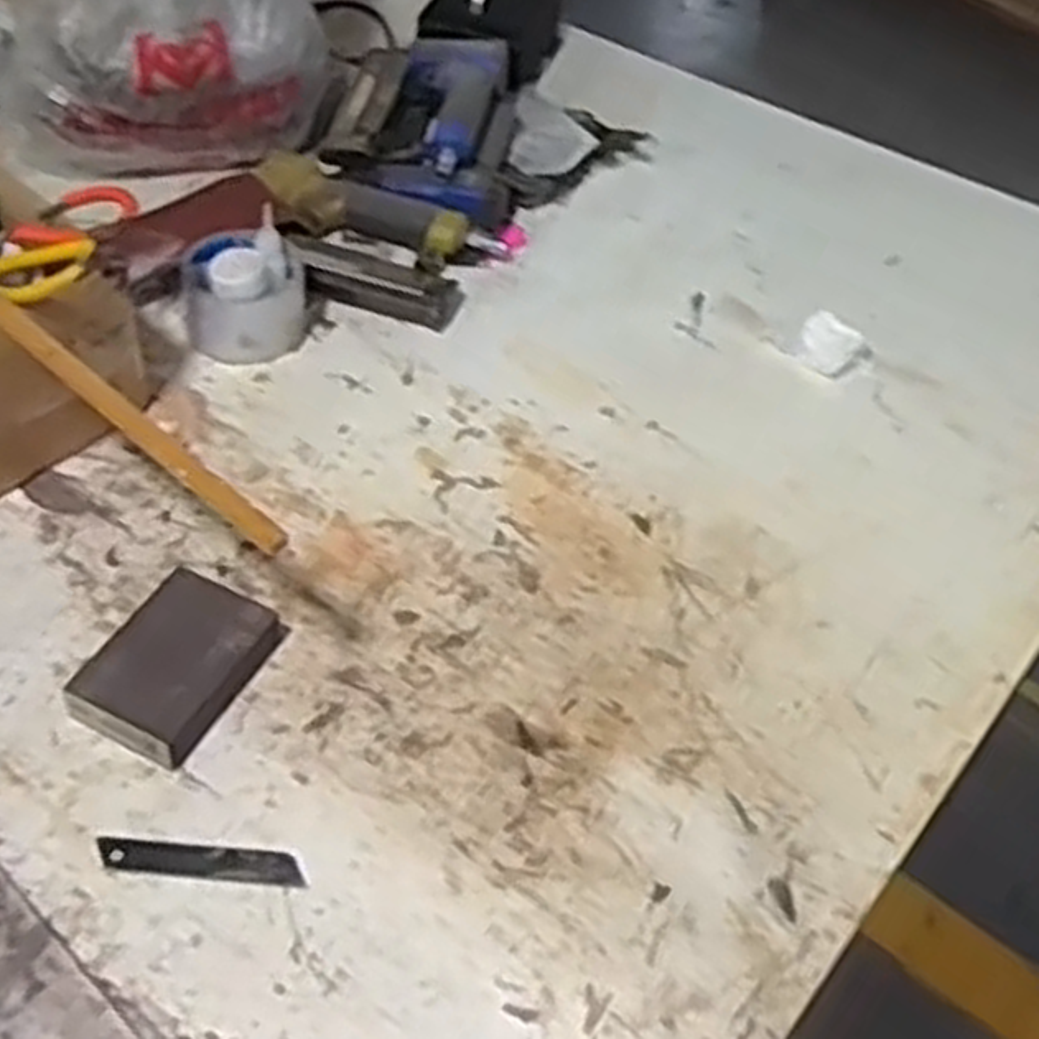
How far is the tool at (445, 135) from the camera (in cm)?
112.0
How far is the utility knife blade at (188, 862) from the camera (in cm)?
63.8
